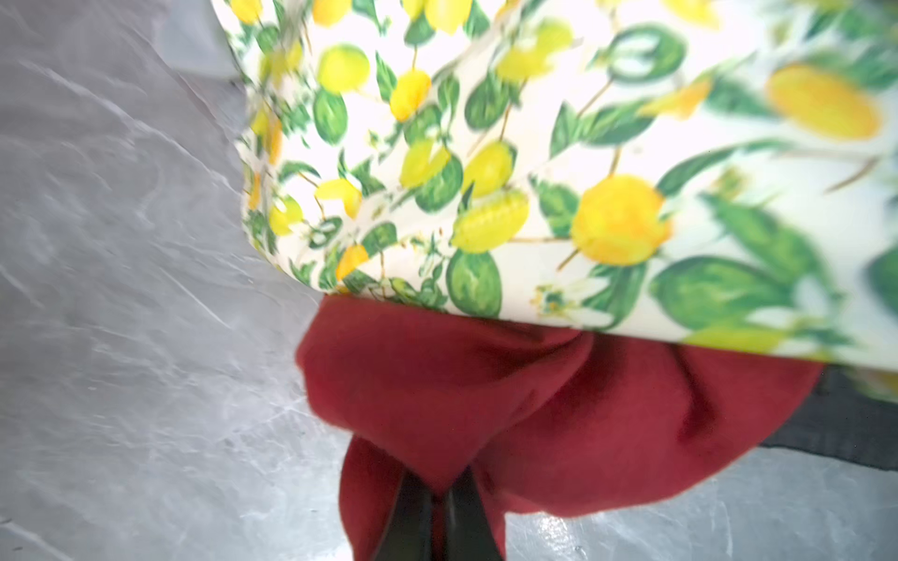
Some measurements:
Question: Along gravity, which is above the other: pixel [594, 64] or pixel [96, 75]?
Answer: Pixel [594, 64].

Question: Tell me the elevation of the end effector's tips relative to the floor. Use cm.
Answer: 11.3 centimetres.

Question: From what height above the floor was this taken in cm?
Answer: 21.6 centimetres.

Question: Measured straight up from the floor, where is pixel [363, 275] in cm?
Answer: 9.2 centimetres.

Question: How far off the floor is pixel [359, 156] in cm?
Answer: 7.5 centimetres.

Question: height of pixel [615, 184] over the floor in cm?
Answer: 14.1 centimetres.

